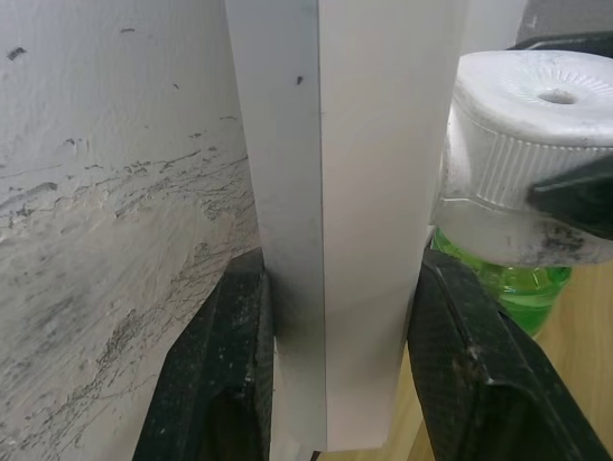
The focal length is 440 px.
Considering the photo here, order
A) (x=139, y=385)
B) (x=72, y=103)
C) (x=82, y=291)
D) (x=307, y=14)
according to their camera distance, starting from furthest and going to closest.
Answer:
(x=139, y=385), (x=82, y=291), (x=72, y=103), (x=307, y=14)

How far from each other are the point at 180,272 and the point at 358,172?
0.226 ft

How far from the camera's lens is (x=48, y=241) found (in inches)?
3.37

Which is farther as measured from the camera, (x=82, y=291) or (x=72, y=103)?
(x=82, y=291)

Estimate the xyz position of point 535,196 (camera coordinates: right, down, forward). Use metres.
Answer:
(0.048, -0.007, 0.094)

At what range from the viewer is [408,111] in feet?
0.20

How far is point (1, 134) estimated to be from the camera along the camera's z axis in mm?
70

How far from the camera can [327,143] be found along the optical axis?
6.2 centimetres

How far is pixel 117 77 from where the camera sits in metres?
0.08

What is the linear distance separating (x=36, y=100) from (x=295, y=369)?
71 millimetres

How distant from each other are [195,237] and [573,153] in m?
0.09

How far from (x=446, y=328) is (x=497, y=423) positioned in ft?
0.05

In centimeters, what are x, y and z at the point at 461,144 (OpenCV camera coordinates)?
(3.3, -1.9, 9.7)

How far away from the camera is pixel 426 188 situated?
6.7cm

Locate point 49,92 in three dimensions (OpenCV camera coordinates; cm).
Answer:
(-4.2, -2.3, 7.2)

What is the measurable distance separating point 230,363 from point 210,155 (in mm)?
61

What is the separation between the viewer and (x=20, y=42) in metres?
0.07

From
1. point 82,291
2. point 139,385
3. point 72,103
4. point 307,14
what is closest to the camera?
point 307,14

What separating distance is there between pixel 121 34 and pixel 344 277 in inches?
2.28

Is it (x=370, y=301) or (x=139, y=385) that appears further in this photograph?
(x=139, y=385)

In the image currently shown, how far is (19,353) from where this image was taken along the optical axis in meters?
0.09

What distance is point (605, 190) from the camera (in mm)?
88
